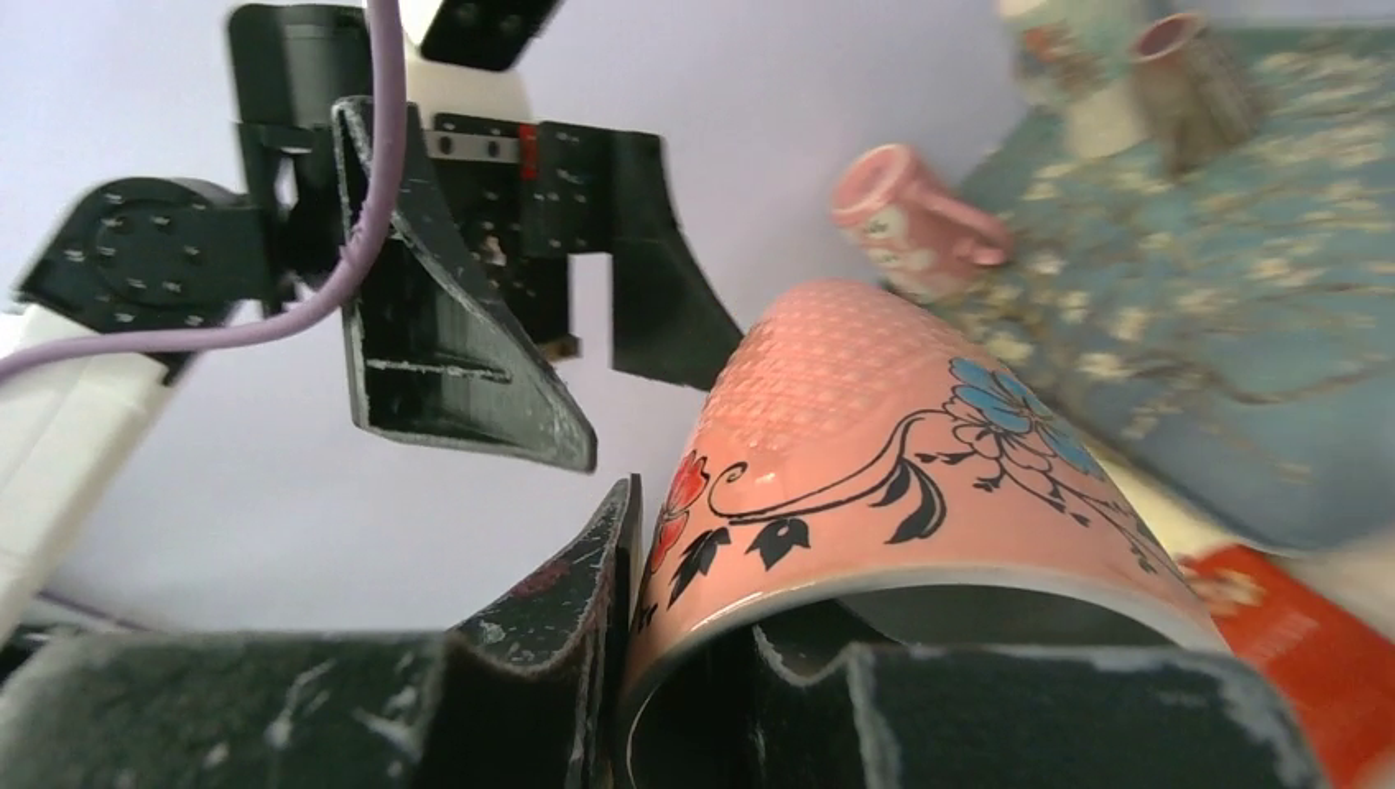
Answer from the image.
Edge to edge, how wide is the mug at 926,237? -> 8.2cm.
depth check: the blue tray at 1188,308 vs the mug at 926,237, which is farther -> The mug.
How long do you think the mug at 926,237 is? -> 14.0cm.
